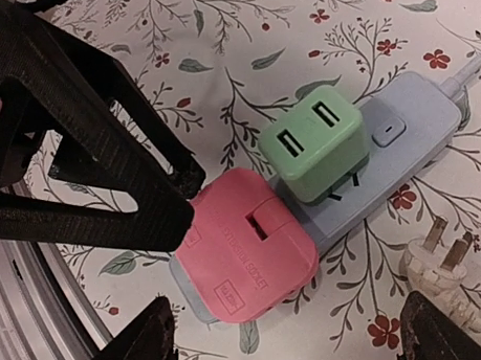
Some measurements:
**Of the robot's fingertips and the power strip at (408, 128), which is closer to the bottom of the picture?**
The robot's fingertips

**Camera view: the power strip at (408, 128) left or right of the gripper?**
Right

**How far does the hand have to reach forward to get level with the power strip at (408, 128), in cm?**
Roughly 9.6 cm

